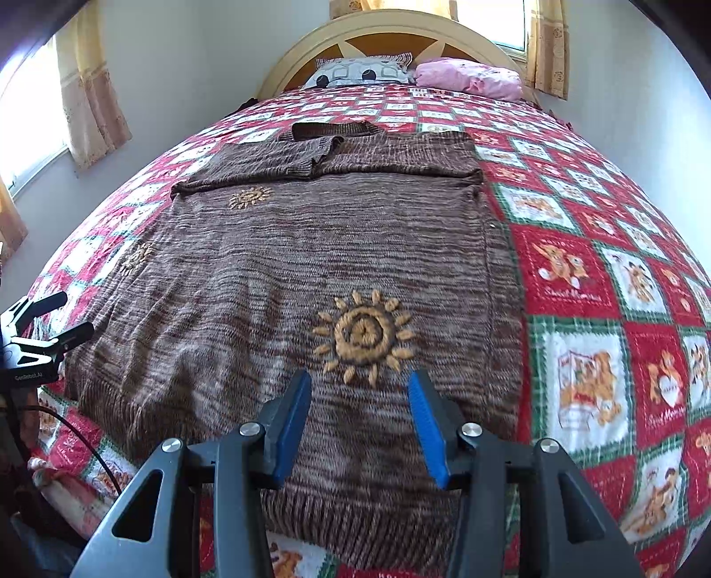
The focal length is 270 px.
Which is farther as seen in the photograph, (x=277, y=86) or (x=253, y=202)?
(x=277, y=86)

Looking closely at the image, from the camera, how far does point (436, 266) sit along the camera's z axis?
17.2 cm

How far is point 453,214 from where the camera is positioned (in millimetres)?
203

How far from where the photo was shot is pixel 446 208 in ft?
0.692

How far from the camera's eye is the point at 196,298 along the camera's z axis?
7.20 inches

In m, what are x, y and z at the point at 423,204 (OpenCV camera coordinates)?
(0.056, -0.088, 0.221)

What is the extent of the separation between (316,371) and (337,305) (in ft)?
0.140

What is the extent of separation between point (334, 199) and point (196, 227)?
6.25 inches

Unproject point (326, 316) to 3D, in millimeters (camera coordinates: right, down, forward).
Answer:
(-19, 6, 160)

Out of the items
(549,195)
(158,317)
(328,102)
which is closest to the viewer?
(158,317)

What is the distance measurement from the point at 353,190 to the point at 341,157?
10.9 cm

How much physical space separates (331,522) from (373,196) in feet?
0.810

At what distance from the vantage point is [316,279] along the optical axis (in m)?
0.180

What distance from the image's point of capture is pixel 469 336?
14.0cm

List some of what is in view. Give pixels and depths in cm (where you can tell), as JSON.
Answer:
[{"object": "patterned pillow", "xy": [359, 72], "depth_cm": 108.4}, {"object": "pink pillow", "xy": [470, 80]}, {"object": "sun motif", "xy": [363, 335], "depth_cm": 14.9}, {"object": "cable", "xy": [94, 452]}]

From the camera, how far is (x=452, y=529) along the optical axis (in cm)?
9.2

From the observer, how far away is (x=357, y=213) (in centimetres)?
22.3

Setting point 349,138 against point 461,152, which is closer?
point 461,152
